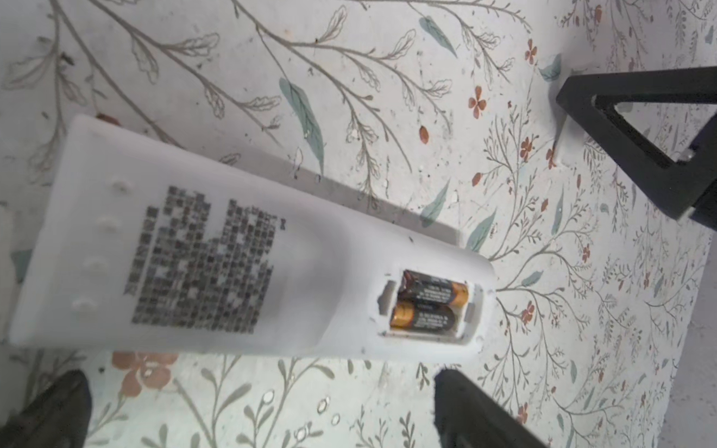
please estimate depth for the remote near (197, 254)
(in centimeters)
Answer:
8.5 cm
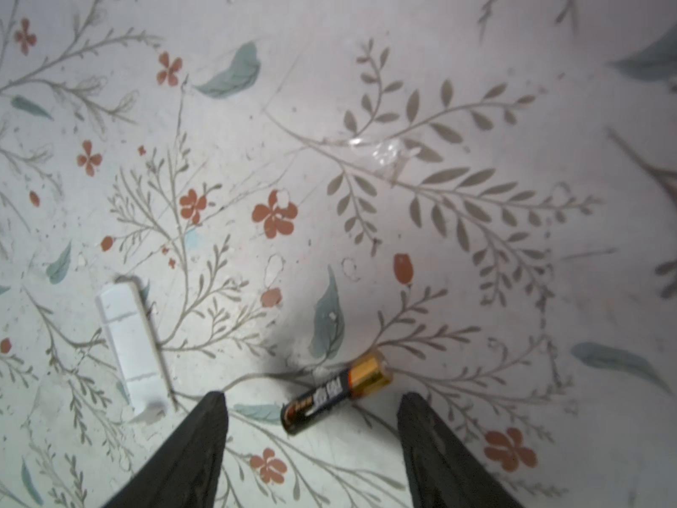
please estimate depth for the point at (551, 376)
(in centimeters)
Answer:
9.1 cm
